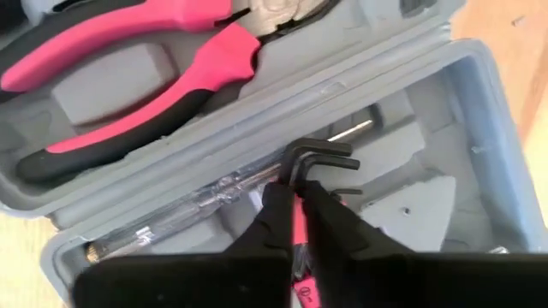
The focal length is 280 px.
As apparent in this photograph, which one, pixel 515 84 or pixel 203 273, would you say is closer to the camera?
pixel 203 273

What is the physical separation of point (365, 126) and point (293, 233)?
0.064 meters

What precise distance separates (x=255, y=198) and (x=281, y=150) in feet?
0.074

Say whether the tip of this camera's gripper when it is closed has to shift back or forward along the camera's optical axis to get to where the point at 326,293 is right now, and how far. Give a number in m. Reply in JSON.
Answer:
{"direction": "back", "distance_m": 0.036}

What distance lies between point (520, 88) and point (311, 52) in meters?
0.111

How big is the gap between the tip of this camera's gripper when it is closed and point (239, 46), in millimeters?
62

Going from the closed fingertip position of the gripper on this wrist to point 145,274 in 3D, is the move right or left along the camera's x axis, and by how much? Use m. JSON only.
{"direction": "left", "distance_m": 0.027}

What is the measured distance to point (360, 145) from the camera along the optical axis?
0.112m

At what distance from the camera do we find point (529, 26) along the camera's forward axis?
0.419ft

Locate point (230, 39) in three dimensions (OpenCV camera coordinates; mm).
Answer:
(-15, -41, 98)

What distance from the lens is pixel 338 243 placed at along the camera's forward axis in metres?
0.065

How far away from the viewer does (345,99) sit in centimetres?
10.2

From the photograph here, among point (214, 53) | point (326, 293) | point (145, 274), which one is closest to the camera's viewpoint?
point (145, 274)

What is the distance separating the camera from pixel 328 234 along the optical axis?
0.071m

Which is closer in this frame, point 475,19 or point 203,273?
point 203,273

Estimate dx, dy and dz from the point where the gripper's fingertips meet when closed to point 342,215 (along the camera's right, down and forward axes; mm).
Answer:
(9, -1, -30)

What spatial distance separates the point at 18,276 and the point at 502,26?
0.249m

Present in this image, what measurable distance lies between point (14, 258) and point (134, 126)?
93mm

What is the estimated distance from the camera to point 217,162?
100 mm

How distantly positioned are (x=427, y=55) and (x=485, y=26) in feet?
0.169

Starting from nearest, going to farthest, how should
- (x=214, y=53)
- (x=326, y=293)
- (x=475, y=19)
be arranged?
(x=326, y=293) → (x=214, y=53) → (x=475, y=19)

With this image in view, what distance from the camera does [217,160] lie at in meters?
0.100

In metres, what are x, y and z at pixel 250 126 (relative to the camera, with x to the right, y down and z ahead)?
(-0.008, -0.010, 0.100)

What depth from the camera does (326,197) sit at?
0.304ft

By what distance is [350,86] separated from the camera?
0.334ft

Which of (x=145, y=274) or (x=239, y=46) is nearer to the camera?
(x=145, y=274)

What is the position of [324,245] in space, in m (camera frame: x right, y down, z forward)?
(0.014, 0.024, 0.074)
